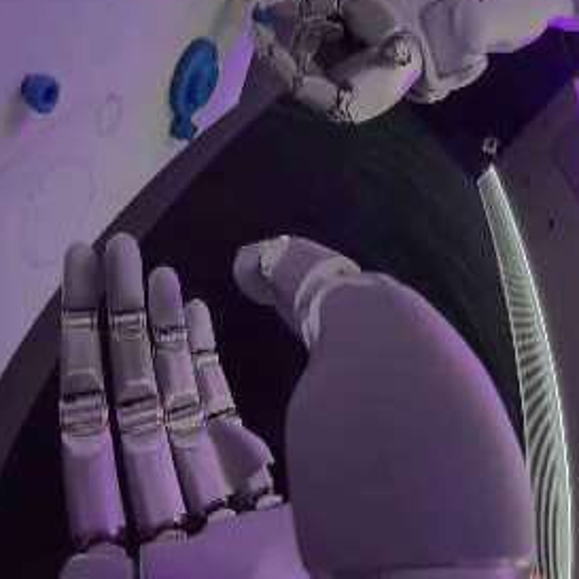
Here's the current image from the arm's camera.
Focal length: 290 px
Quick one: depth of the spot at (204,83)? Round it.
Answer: 9 in
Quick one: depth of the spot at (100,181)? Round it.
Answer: 7 in
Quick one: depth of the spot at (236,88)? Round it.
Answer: 14 in
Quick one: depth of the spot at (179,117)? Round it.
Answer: 10 in
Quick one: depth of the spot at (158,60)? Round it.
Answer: 7 in
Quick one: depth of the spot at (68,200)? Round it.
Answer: 6 in
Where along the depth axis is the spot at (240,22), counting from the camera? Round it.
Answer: 10 in
